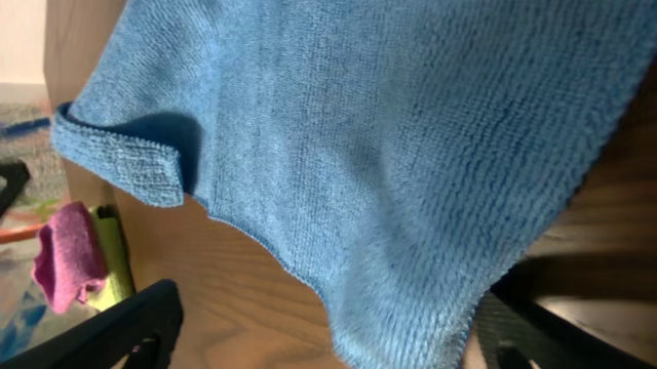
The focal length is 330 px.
left or right of the jaws: the cloth near x=69, y=271 Left
Along the approach direction, how far must the gripper still advance to reach the cloth near x=69, y=271? Report lengths in centimeters. 24.4cm
